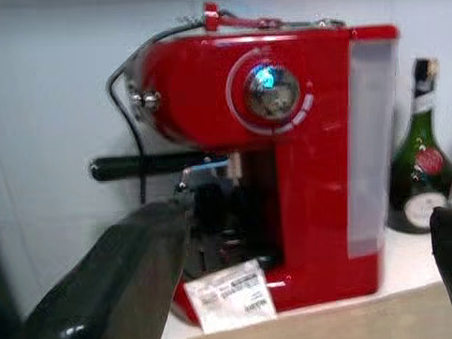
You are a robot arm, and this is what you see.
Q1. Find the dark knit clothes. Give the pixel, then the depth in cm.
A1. I don't see the dark knit clothes anywhere in the frame.

